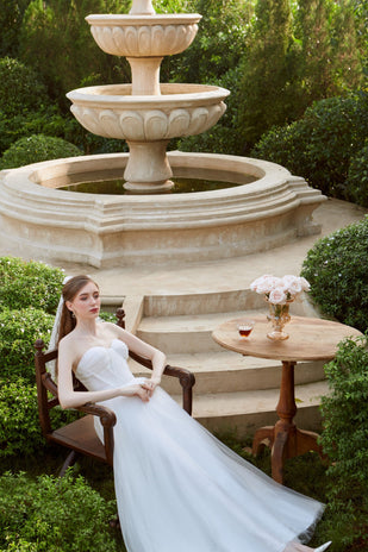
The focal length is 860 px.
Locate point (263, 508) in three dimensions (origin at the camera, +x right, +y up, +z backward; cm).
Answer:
(48, -140, -516)

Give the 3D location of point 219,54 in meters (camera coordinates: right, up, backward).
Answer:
(0.66, 4.13, -16.24)

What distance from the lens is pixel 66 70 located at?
55.6 ft

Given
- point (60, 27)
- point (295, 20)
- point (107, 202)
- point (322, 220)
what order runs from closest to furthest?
point (107, 202) < point (322, 220) < point (295, 20) < point (60, 27)

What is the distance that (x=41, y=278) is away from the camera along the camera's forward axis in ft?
23.8

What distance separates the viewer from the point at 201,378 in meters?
6.92

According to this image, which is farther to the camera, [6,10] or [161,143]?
[6,10]

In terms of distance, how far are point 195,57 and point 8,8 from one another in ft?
15.3

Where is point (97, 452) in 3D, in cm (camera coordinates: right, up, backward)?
(-54, -110, -535)

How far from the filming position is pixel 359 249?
25.6 feet

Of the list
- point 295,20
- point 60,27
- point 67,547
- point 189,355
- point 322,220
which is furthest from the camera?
point 60,27

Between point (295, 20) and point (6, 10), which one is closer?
point (295, 20)

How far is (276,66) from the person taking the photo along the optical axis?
13136mm

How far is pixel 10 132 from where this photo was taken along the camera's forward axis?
15.5 m

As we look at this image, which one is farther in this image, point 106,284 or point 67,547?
point 106,284

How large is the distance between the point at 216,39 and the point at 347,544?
12.3 meters

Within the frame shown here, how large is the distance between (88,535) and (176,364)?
102 inches

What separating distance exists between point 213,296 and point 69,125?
8.90 meters

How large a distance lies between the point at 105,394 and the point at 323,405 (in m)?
1.31

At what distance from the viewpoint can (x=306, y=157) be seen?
1196cm

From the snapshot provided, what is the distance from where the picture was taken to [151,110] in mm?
9207

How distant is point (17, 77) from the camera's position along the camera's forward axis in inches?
646

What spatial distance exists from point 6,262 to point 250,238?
2.97 m
